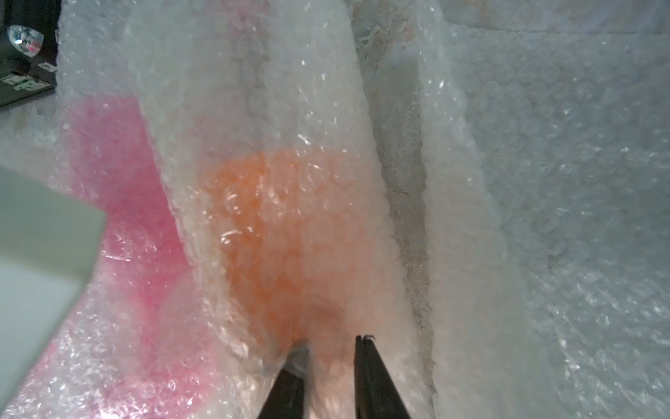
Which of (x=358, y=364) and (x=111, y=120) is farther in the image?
(x=111, y=120)

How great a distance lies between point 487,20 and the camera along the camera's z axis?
0.518 ft

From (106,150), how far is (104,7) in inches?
2.75

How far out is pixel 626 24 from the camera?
0.463ft

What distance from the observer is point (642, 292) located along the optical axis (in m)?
0.13

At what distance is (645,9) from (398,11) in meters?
0.12

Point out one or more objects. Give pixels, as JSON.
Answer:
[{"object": "orange wine glass", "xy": [288, 231]}]

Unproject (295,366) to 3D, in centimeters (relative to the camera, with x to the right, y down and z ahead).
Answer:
(-1.1, 4.2, 7.9)

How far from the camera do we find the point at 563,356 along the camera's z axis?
13.9cm

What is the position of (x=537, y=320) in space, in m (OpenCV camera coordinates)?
(0.101, 0.051, 0.142)

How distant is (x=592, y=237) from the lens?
5.43 inches

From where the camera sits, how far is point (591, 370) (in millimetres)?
136

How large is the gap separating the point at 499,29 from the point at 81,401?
0.29m

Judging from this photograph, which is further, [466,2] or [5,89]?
[5,89]

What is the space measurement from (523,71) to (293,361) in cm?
17.5

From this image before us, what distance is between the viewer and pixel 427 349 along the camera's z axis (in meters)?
0.15

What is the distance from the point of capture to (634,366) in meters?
0.13

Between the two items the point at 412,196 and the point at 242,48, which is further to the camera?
the point at 412,196
